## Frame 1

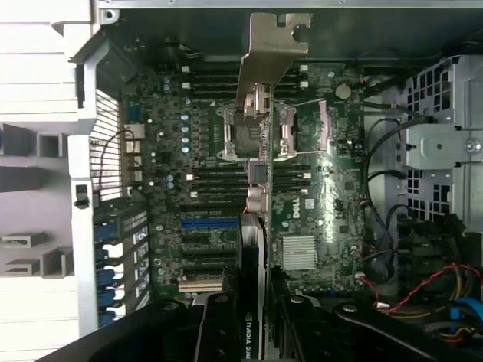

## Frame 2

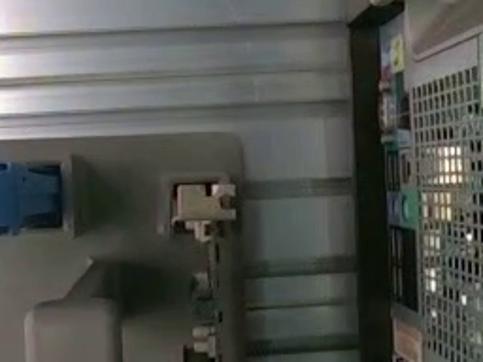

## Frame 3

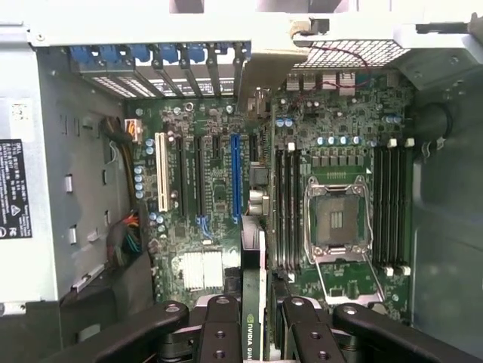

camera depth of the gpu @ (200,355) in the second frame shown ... 31 centimeters
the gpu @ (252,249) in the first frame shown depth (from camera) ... 13 centimeters
